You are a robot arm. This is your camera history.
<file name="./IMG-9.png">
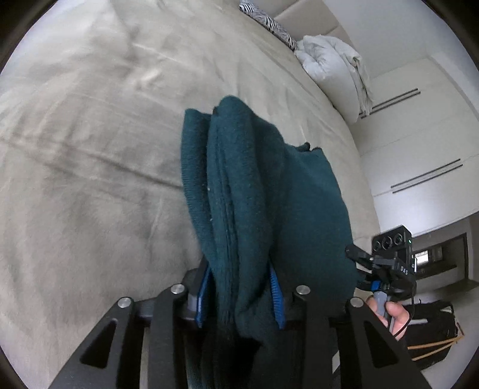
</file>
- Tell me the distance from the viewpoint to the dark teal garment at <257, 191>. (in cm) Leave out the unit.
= 10.5
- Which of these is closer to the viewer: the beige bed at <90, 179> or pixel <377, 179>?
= beige bed at <90, 179>
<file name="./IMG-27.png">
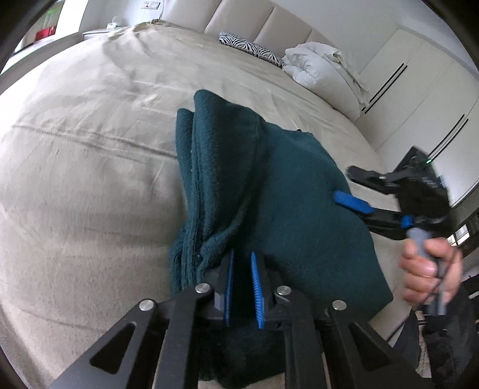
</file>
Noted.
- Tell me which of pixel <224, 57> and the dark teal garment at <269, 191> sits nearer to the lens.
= dark teal garment at <269, 191>
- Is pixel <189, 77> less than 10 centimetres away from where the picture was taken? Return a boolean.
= False
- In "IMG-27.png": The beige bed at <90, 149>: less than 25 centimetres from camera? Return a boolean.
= True
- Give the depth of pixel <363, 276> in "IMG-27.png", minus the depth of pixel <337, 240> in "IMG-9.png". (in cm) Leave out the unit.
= -6.9
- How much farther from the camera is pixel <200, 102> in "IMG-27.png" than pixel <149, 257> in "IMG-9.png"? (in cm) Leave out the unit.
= 6.3
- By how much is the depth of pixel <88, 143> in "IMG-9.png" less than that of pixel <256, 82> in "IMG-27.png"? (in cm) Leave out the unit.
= 37.8
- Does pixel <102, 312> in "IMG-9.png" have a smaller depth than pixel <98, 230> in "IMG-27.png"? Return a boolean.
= True
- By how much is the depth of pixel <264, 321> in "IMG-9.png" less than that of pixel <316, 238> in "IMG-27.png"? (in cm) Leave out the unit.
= 4.4
